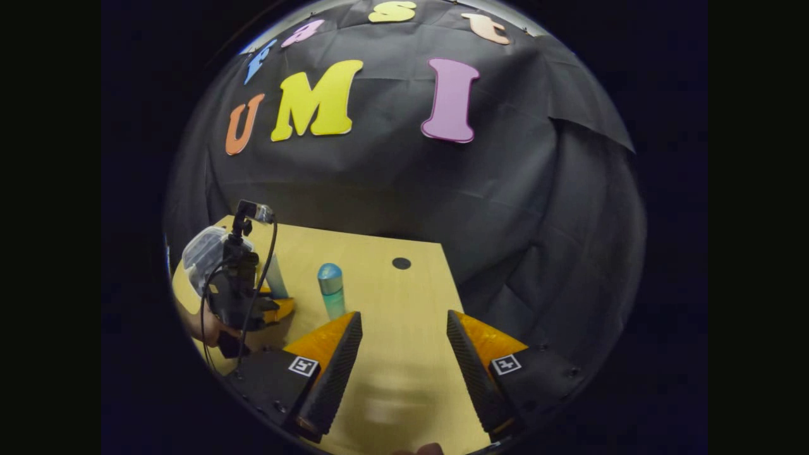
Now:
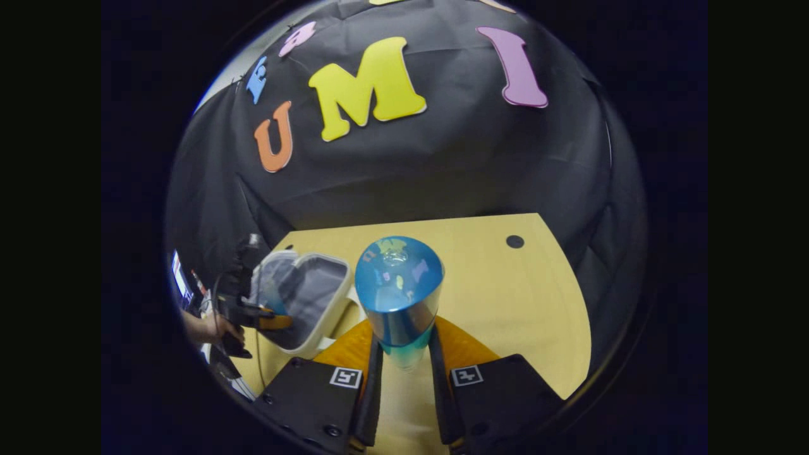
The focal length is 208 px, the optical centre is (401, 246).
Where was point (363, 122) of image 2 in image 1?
[301, 132]
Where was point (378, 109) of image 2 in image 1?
[315, 123]
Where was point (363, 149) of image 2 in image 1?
[294, 155]
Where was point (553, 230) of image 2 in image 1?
[452, 261]
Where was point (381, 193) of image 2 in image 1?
[298, 197]
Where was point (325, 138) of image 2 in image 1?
[272, 137]
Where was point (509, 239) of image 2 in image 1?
[394, 259]
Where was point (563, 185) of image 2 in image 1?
[469, 220]
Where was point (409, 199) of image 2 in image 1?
[319, 208]
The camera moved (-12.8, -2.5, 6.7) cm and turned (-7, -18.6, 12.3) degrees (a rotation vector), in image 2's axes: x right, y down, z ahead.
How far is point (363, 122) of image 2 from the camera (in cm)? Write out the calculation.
Same point in image 1: (301, 132)
Lens distortion: too large to triangulate
Depth ≈ 54.2 cm
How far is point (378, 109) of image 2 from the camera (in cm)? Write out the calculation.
Same point in image 1: (315, 123)
Lens distortion: too large to triangulate
Depth ≈ 49.6 cm
